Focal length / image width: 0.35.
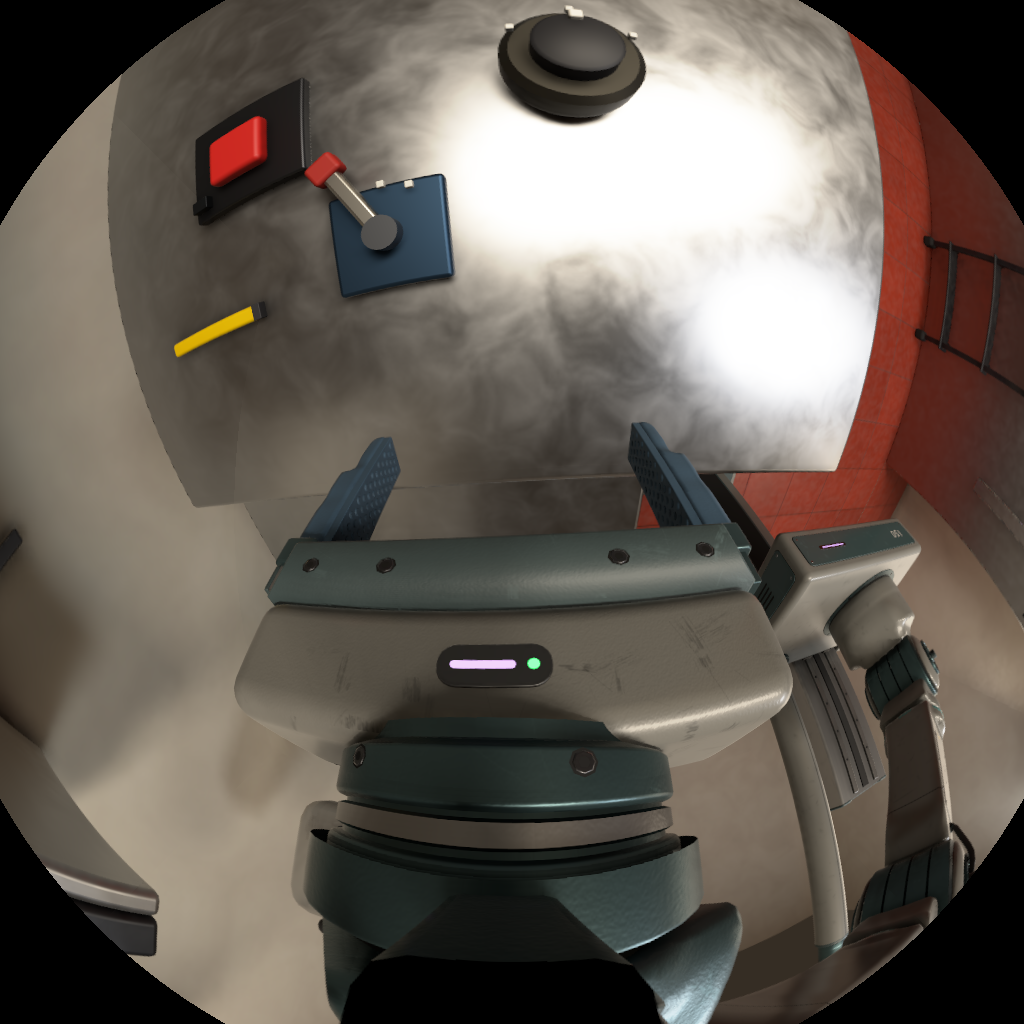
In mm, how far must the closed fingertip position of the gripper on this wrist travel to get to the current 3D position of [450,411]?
170

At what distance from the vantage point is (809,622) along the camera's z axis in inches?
14.97

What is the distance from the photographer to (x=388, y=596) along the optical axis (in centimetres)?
6.7

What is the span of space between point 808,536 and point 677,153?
1.552 ft

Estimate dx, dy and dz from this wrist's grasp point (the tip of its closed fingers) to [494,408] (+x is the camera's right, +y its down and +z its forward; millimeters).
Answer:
(-15, -62, 148)

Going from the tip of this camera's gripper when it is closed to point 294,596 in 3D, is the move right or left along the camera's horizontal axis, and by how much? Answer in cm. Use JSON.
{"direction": "left", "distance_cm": 4.9}

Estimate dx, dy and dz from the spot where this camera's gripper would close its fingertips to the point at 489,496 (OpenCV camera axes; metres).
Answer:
(-0.037, 0.005, 0.427)

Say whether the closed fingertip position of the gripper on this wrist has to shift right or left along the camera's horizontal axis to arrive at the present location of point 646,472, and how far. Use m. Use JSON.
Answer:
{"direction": "right", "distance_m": 0.055}

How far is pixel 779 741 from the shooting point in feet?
1.166

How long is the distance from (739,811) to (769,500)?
3.194 metres

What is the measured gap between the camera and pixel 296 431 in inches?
12.43

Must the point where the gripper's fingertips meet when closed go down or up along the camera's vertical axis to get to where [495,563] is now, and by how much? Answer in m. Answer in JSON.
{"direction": "down", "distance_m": 0.041}

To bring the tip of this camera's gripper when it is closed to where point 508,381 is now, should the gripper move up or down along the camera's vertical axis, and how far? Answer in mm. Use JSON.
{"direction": "up", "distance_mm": 83}

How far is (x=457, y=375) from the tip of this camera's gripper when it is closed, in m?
0.162

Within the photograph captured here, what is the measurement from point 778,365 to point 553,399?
0.242 metres

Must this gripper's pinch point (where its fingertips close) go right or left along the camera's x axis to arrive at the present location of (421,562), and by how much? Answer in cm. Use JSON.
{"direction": "left", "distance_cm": 1.9}

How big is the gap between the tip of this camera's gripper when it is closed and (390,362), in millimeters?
188

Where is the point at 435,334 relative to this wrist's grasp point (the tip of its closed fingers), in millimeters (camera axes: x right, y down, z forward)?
(-64, -118, 105)

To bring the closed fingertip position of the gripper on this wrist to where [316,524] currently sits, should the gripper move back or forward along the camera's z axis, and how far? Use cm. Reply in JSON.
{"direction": "back", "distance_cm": 5.3}

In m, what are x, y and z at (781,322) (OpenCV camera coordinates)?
(0.262, -0.185, 0.239)
